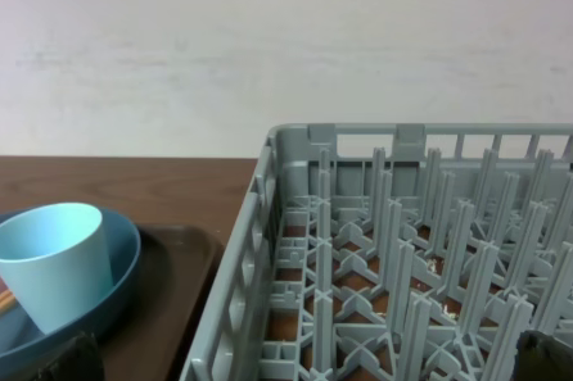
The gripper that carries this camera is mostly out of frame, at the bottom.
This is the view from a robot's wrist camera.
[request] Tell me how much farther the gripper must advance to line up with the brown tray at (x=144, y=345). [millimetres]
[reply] 177 millimetres
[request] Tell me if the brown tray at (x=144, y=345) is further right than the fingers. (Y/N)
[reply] N
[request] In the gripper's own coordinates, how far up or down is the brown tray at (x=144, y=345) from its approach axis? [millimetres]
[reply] down: 151 millimetres
